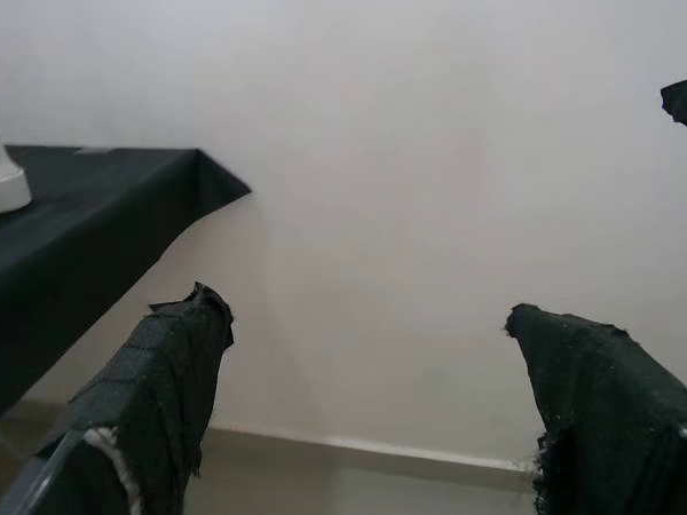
Which is at less depth: point (x=403, y=230) or point (x=191, y=373)?
1: point (x=403, y=230)
2: point (x=191, y=373)
2
I'd like the distance from the camera to point (x=318, y=414).
1: 202 inches
2: 63 inches
3: 35 inches
4: 113 inches
3
Judging from the image, how far is point (x=403, y=230) from point (x=318, y=414)?
1: 17 inches
2: 64 inches
3: 9 inches
4: 33 inches
1
Straight-line distance, point (x=403, y=412) to point (x=206, y=182)?
1: 45 inches
2: 21 inches
3: 10 inches
2
